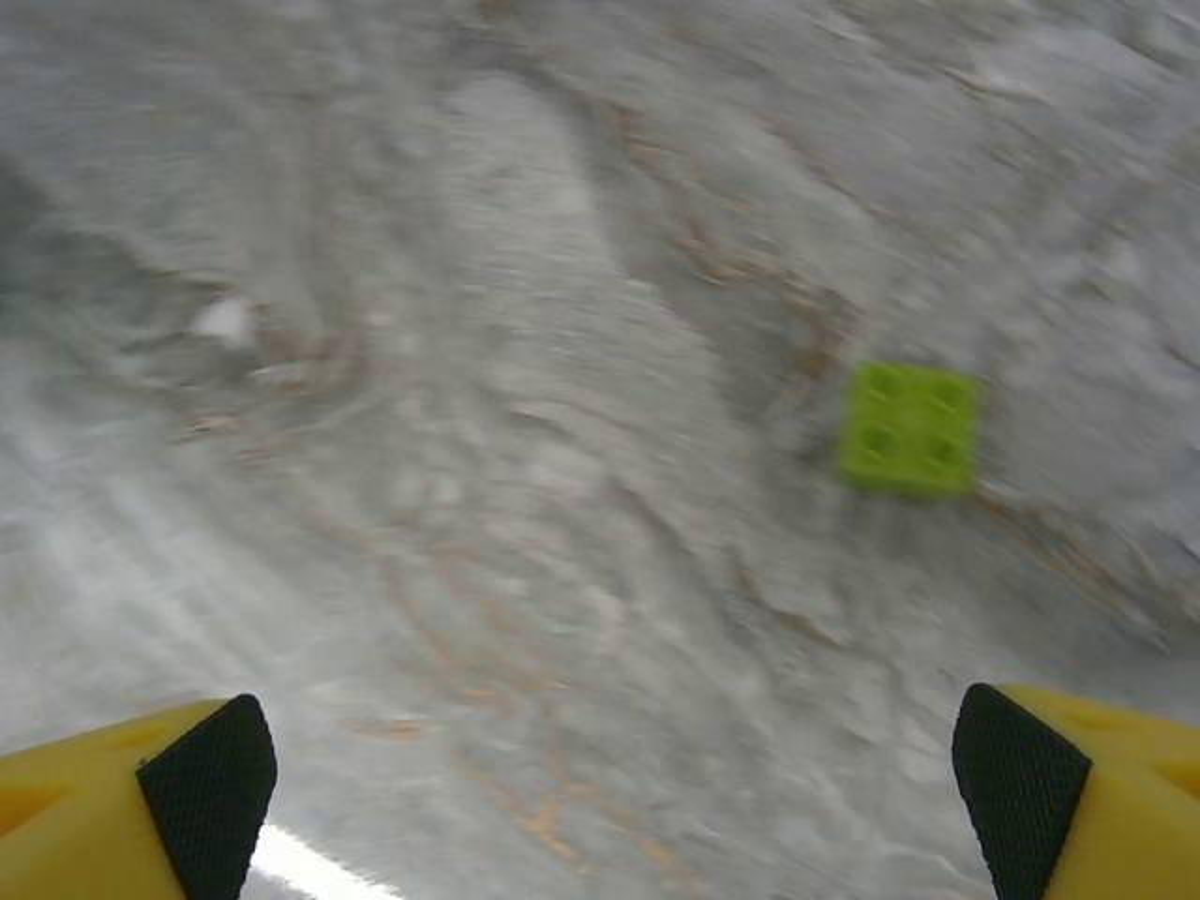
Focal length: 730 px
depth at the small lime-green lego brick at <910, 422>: 19.3 cm
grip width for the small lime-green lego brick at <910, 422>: 3.1 cm
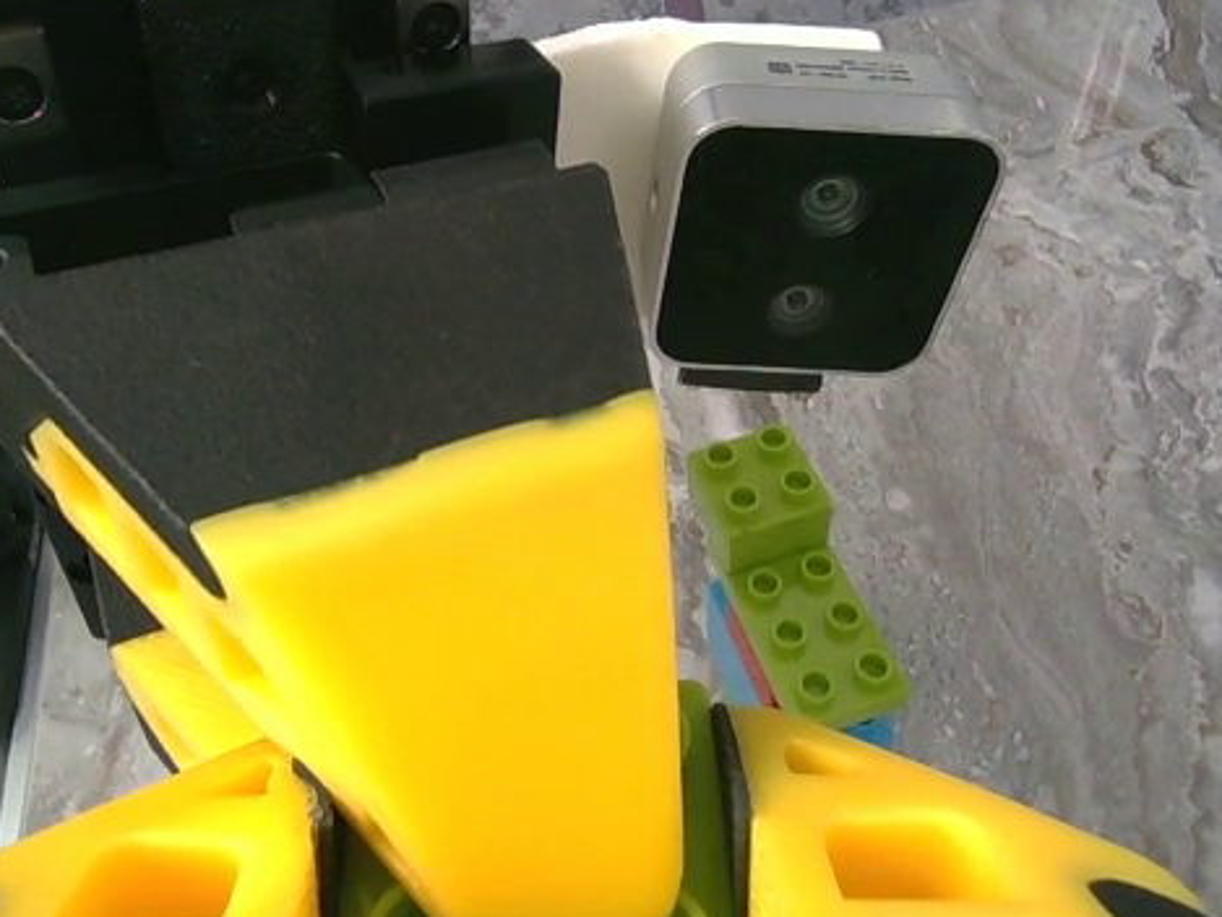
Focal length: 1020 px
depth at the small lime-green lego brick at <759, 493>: 28.0 cm
